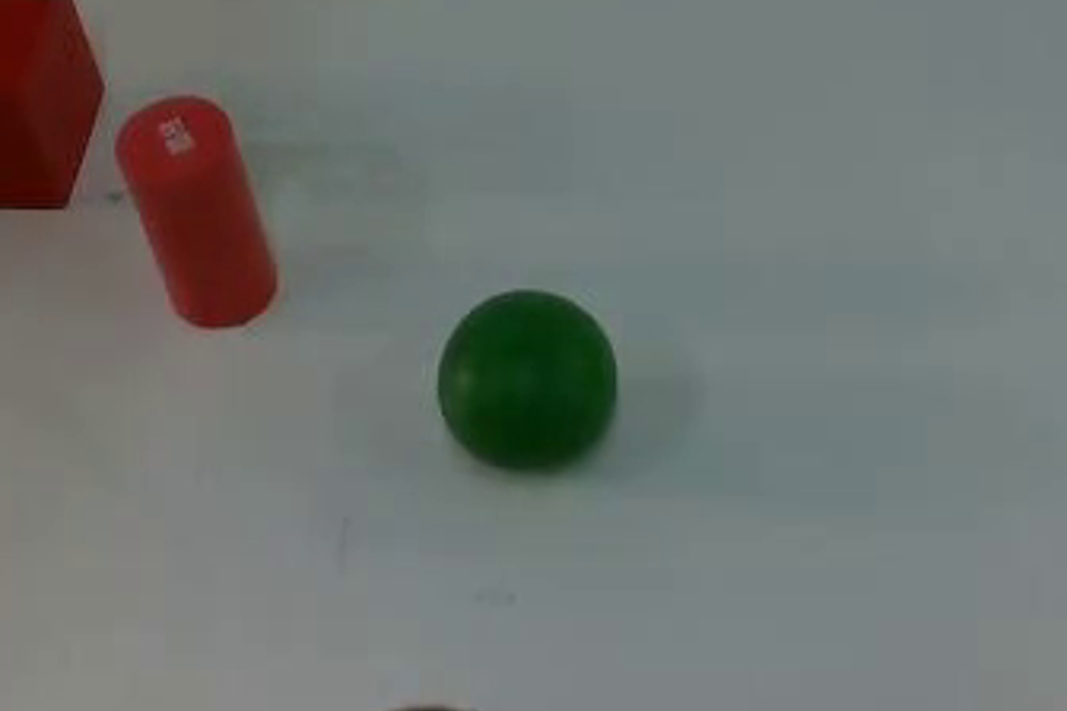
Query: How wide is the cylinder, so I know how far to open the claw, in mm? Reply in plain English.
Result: Best guess: 27 millimetres.
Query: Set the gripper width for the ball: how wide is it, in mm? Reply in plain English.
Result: It's about 43 millimetres across.
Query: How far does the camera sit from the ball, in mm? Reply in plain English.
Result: 453 millimetres or so.
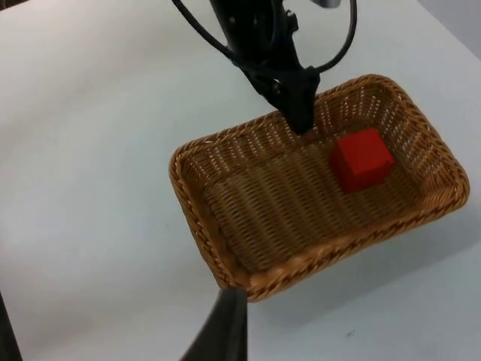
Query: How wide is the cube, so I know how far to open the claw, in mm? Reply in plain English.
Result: Best guess: 67 millimetres.
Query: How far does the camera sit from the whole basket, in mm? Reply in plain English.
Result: 528 millimetres or so.
